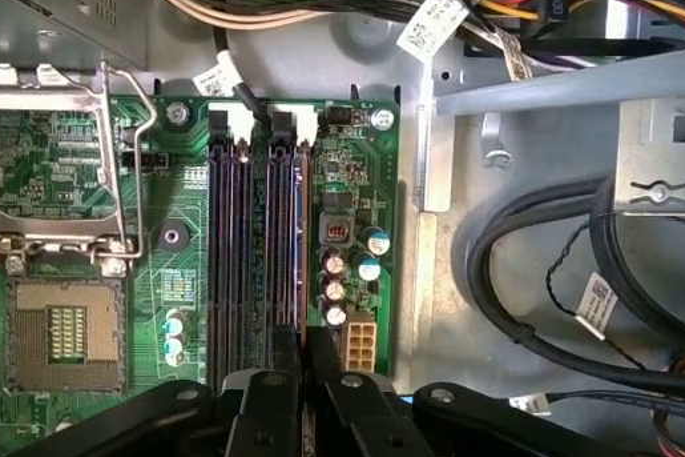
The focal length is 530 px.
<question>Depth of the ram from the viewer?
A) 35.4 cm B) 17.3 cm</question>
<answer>B</answer>
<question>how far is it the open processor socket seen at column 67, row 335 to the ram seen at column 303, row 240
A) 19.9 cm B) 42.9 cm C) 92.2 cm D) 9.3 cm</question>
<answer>D</answer>
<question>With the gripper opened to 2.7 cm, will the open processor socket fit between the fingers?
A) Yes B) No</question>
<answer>B</answer>
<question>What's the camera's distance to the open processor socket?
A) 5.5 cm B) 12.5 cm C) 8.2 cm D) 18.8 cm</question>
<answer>D</answer>
